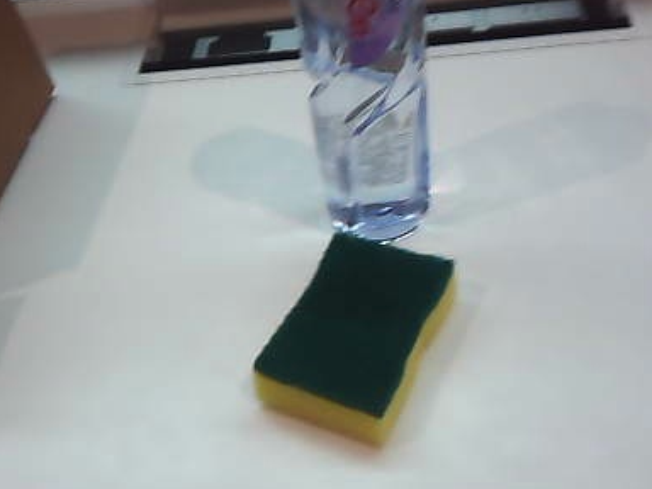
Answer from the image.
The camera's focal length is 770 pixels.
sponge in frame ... true
